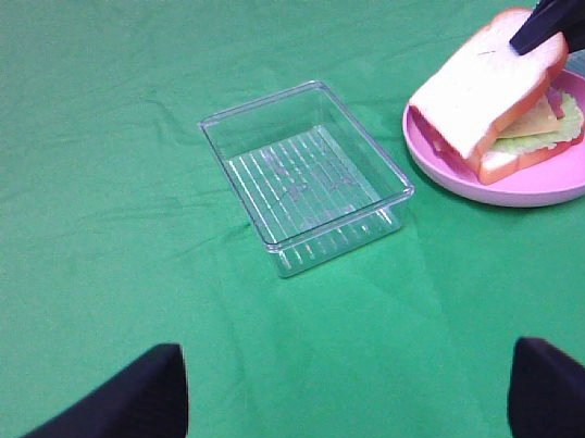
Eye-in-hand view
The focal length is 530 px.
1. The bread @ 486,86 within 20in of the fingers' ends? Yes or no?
Yes.
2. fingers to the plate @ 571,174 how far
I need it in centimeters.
Looks like 44.2cm.
